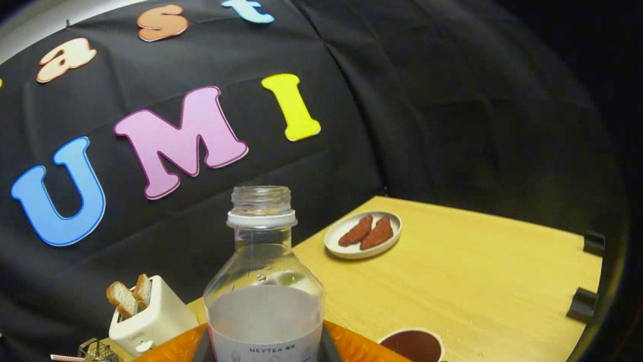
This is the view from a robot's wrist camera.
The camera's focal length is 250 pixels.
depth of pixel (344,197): 99 cm
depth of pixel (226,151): 71 cm
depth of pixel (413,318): 32 cm
